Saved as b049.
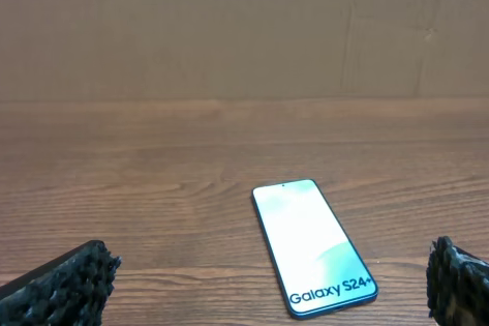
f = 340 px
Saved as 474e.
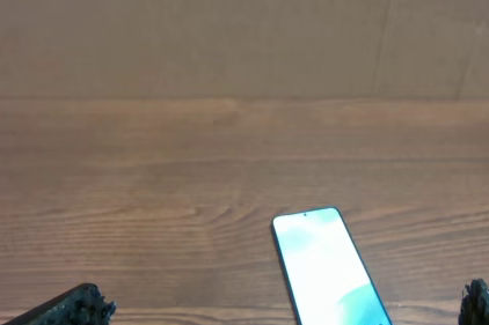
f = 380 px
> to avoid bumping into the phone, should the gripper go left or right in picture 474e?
Left
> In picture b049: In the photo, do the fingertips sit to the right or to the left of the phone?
Left
